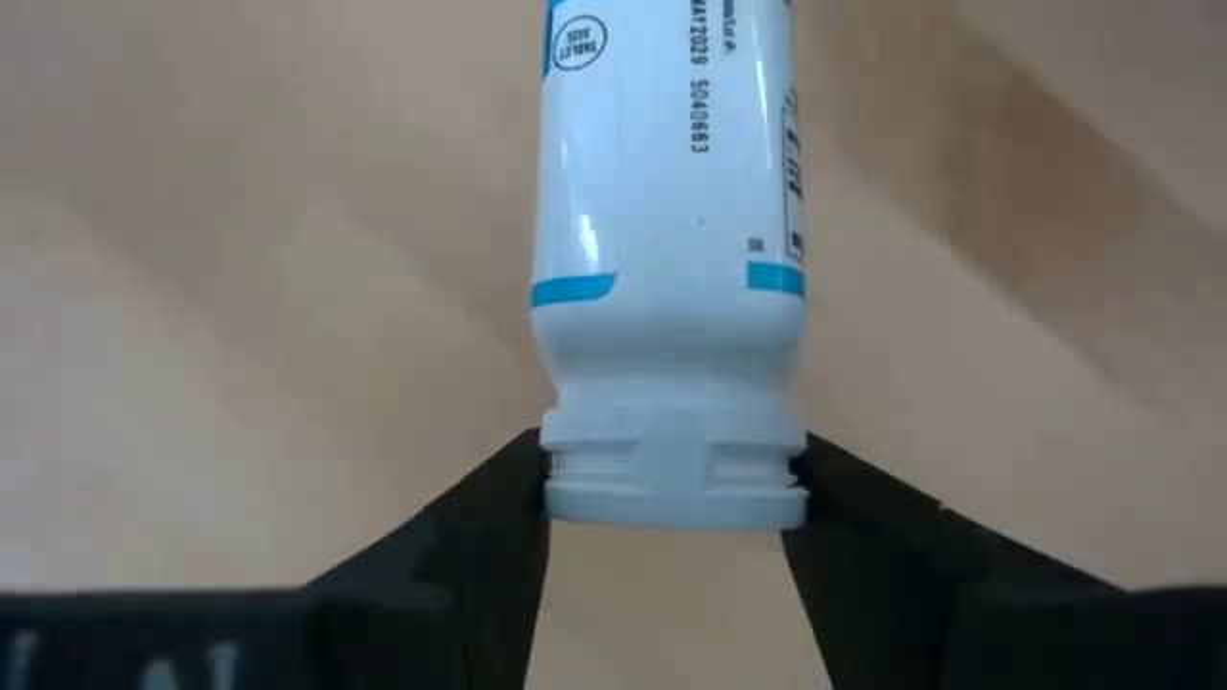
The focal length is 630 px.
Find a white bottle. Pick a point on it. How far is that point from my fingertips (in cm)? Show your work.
Where the fingertips would meet: at (670, 451), depth ≈ 10.9 cm
White bottle: at (671, 236), depth ≈ 8.3 cm
Forward = object depth - fingertip depth = 8.3 - 10.9 = -2.6 cm
Right of the fingertips ≈ -0.2 cm
Down from the fingertips ≈ -3.3 cm
Distance = √(forward² + right² + down²) = √((-2.6)² + (-0.2)² + (-3.3)²) = 4.2 cm
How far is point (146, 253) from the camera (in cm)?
16.2
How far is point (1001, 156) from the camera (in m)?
0.159
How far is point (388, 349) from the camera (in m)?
0.164
